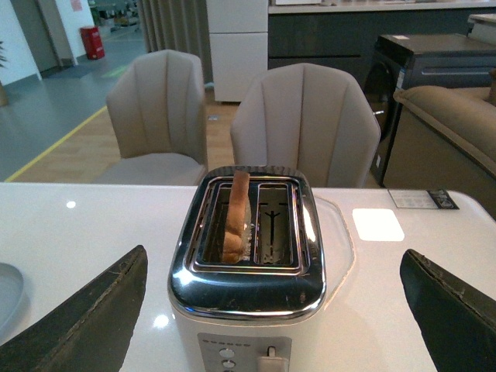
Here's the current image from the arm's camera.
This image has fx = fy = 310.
Query: how far is the bread away from the gripper tips
[cm]
Result: Approximately 22.7 centimetres
